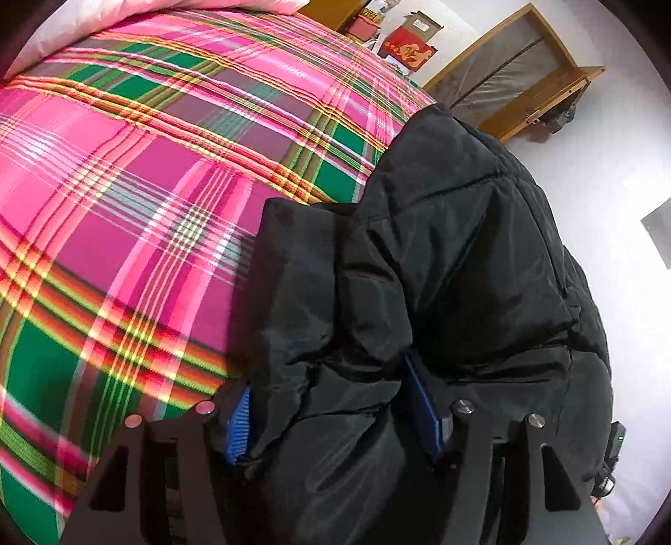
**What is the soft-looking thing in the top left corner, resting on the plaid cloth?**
a pillow

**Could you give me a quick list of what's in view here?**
black padded jacket, plaid-covered bed, pale pillow, gripper jaws, wood-framed item, small boxes

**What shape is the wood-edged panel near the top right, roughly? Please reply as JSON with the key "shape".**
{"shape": "rectangular"}

**Am I right that the point at (x=243, y=73) is closer to the camera than the bed at pixel (x=123, y=175), or not?**
nope

**distance camera the black jacket at pixel (x=443, y=272)
Report lengths in meters. Use a full sentence.**
Looking through the camera, the black jacket at pixel (x=443, y=272) is about 0.098 m away.

**Need depth of the point at (x=310, y=90) from the camera. Report lengths in meters. Use a full sentence.**
Along the camera's viewing axis, the point at (x=310, y=90) is 0.243 m out.

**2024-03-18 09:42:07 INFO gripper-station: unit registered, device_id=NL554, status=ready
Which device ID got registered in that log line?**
NL554

